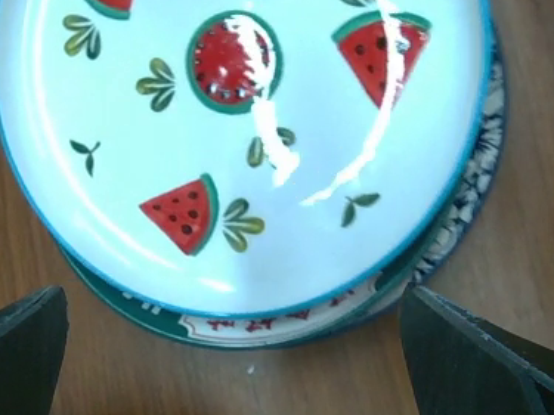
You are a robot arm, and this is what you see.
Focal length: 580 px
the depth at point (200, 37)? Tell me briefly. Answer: It's about 23.1cm away.
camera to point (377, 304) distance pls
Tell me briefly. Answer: Estimated at 23.2cm.
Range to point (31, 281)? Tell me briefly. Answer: 30.0cm or so.
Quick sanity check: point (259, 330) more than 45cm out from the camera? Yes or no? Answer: No
